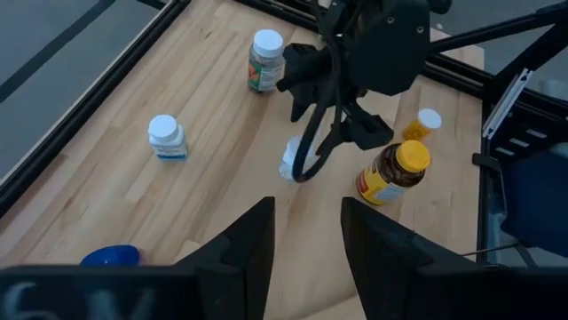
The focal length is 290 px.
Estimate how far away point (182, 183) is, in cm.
47.4
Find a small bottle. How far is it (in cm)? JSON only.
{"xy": [427, 123], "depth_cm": 53.2}
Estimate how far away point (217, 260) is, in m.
0.060
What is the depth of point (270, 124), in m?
0.552
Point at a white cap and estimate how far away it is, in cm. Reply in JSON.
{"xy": [267, 44], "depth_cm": 48.8}
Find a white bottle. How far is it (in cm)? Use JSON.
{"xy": [166, 136], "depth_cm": 42.1}
